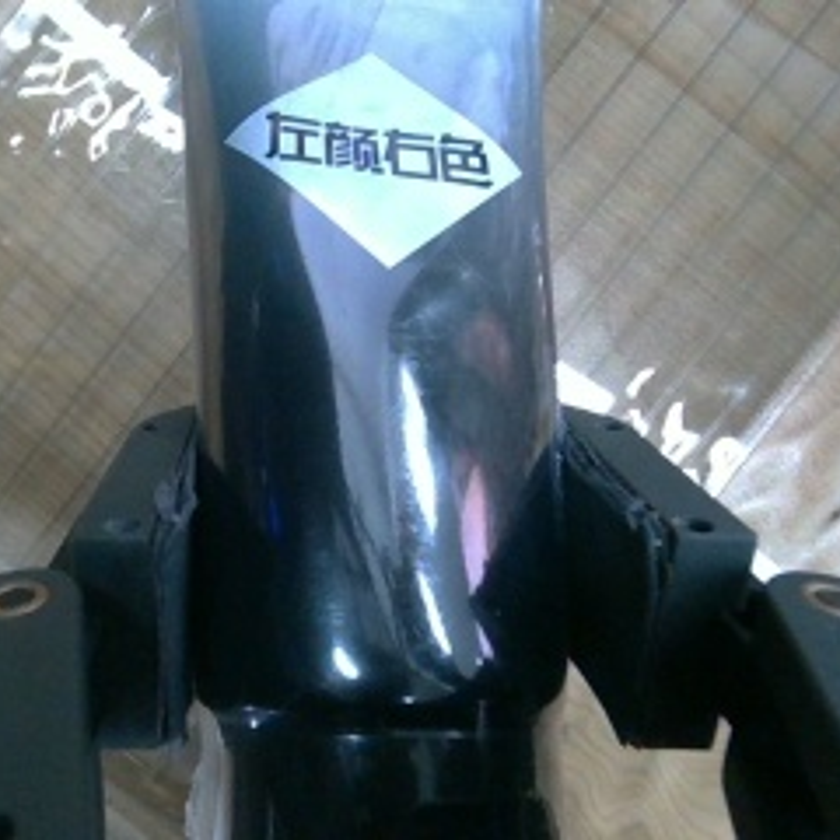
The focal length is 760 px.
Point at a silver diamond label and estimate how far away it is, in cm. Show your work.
Location: (369, 148)
Edges: (296, 91), (459, 217)
Span in pixels = sqrt((459 - 296)^2 + (217 - 91)^2) = 206 px
Physical span ≈ 2.1 cm
Distance from the camera = focal length * physical span / span in pixels = 760 * 2.1 / 206 = 7.7 cm
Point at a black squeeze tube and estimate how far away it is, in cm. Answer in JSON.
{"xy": [376, 607], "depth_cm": 7.5}
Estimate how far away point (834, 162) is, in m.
0.136
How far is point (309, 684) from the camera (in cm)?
7.5
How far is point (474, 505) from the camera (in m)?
0.078
